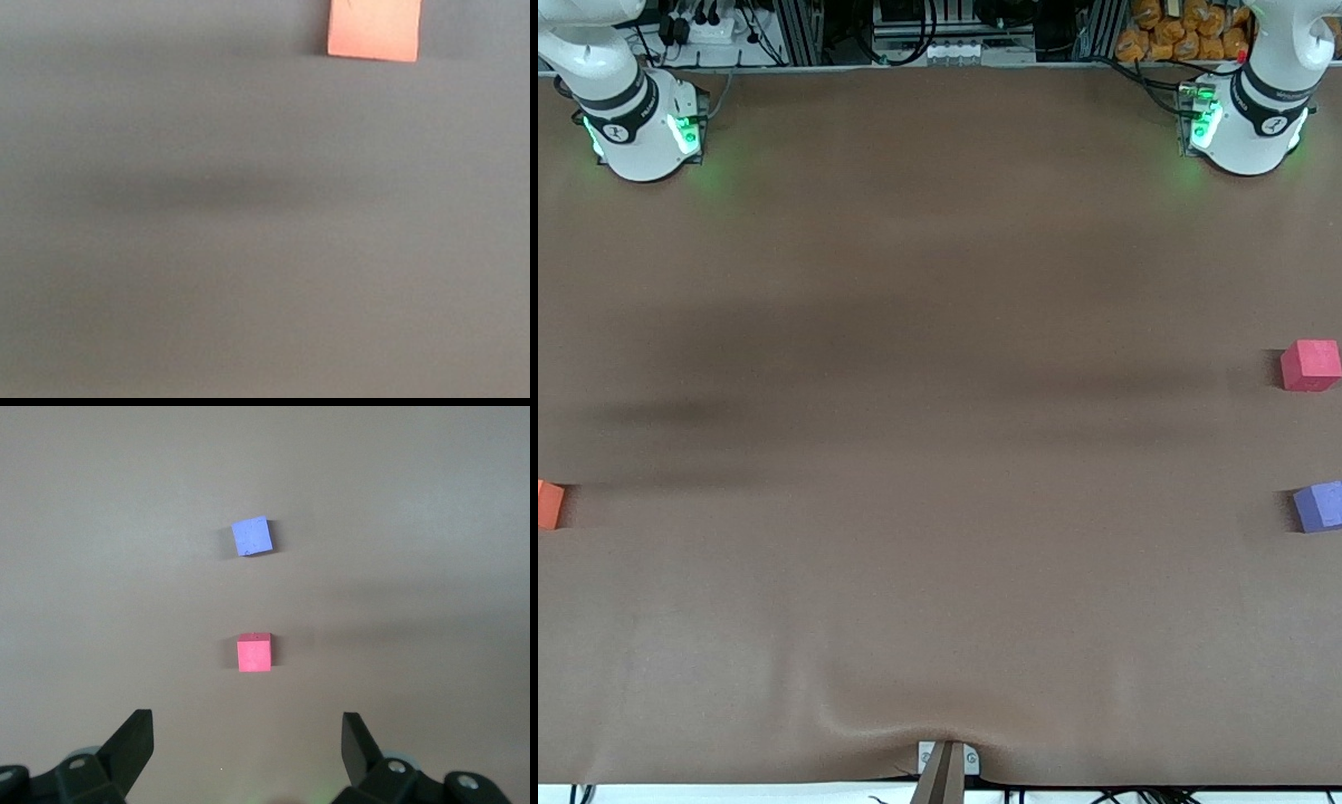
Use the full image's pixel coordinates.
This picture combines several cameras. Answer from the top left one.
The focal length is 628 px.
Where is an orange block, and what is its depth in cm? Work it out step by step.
Location: (377, 7)
Edge pixels: (330, 3), (420, 12)
Span in the image = sqrt((420 - 330)^2 + (12 - 3)^2) = 90 px
True span: about 6.0 cm
Depth = focal length * true span / span in the image = 628 * 6.0 / 90 = 41.9 cm
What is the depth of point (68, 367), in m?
0.55
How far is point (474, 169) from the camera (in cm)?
49.6
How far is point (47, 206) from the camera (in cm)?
50.3
